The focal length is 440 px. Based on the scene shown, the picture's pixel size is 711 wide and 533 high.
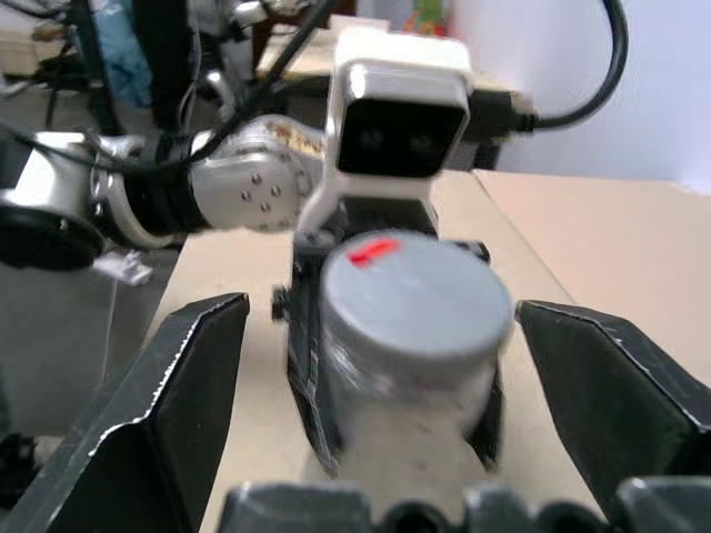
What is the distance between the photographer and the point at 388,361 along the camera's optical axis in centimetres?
8.8

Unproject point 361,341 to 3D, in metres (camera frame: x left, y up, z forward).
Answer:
(-0.002, -0.016, 0.089)

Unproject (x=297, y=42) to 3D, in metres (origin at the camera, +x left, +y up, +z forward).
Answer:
(0.020, 0.085, 0.169)

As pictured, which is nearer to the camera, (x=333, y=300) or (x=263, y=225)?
(x=333, y=300)

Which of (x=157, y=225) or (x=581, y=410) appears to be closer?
(x=581, y=410)

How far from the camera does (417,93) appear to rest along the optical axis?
135 mm

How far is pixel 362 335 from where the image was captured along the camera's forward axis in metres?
0.088

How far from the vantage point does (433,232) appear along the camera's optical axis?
0.540 ft

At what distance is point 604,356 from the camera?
0.073 meters

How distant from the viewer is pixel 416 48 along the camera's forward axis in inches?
5.57

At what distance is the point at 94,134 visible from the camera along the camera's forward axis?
0.263m

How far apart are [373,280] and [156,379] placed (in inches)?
2.07

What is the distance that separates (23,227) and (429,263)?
233 mm

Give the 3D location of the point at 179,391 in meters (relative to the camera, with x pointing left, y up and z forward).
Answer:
(0.025, -0.019, 0.064)

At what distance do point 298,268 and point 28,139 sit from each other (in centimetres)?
20.3

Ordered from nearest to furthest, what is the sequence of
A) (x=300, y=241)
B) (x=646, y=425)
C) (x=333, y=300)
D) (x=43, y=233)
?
1. (x=646, y=425)
2. (x=333, y=300)
3. (x=300, y=241)
4. (x=43, y=233)

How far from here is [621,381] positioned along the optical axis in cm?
6.9

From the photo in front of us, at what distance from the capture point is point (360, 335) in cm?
8.9

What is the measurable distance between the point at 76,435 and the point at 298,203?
0.675 feet

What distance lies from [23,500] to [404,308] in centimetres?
6.9

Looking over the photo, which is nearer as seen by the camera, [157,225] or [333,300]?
[333,300]

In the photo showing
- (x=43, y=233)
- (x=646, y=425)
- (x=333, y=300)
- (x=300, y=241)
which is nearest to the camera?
(x=646, y=425)

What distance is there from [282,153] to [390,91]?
115 mm
